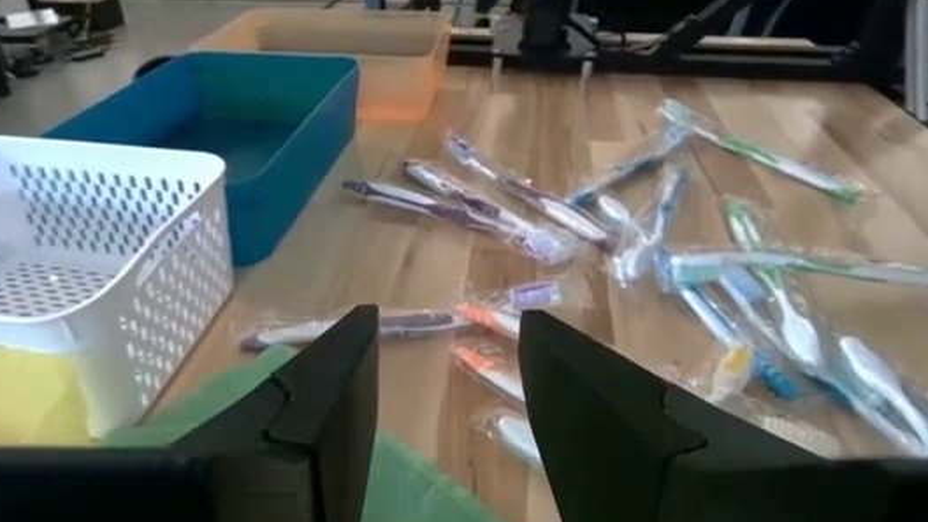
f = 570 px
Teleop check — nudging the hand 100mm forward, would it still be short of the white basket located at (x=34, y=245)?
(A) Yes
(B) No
(A)
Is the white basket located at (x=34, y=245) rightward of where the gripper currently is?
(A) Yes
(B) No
(B)
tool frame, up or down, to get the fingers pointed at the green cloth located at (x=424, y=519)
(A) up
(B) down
(B)
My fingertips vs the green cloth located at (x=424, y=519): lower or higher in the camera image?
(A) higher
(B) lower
(A)
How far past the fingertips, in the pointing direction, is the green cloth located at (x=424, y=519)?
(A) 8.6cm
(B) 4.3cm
(A)
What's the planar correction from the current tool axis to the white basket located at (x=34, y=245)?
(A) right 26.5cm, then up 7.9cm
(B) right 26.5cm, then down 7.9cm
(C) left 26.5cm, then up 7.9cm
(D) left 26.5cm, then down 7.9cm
(D)
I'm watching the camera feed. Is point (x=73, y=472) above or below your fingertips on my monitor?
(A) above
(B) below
(B)
